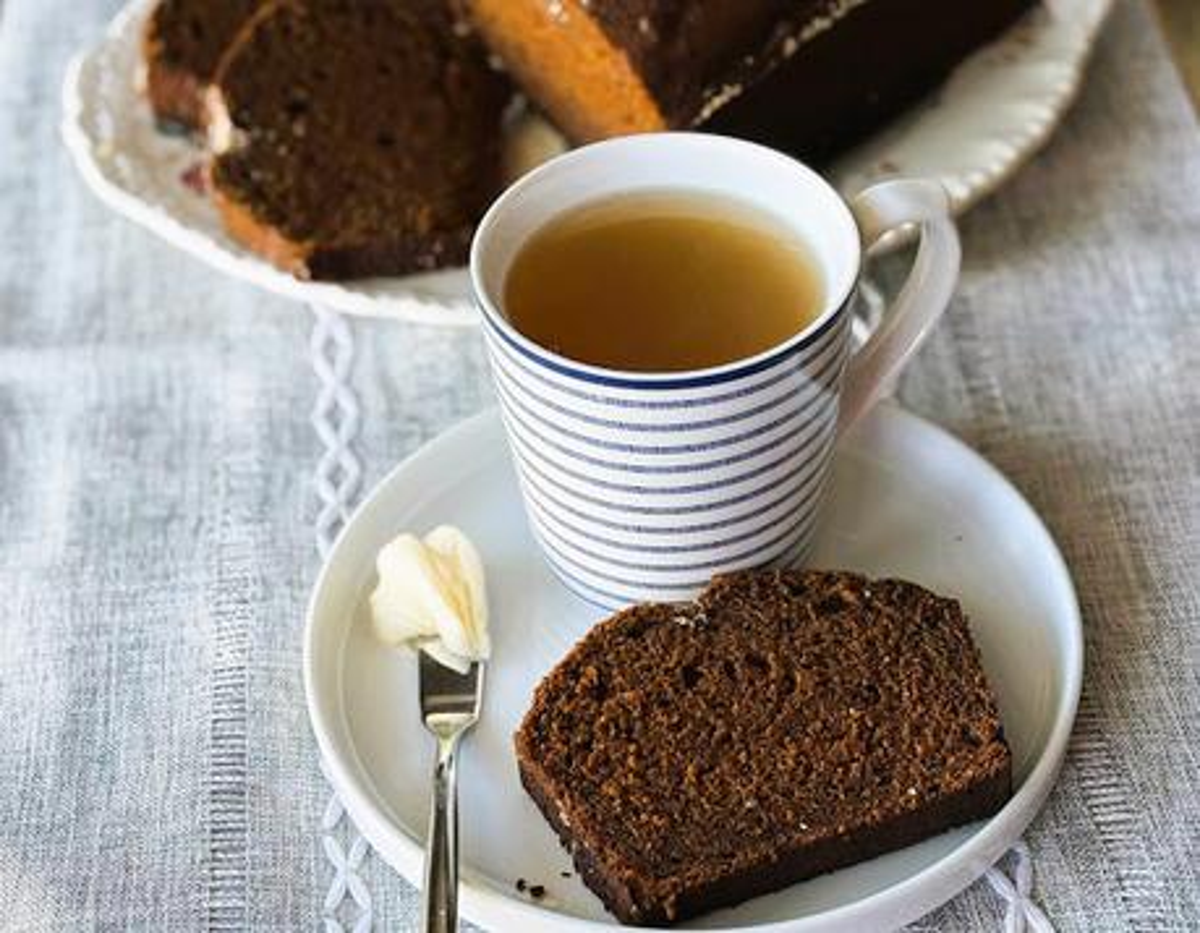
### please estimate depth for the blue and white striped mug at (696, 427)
about 58.3 cm

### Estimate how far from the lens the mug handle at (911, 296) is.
about 63.2 cm

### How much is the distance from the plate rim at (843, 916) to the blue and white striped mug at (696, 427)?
about 11.1 cm

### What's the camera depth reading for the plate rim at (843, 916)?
about 55.0 cm

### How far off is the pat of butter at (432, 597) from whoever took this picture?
about 62.2 cm

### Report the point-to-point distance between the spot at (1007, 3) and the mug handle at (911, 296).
about 20.5 cm

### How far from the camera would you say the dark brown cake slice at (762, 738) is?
about 57.8 cm

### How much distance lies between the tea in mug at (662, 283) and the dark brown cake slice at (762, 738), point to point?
about 11.1 cm

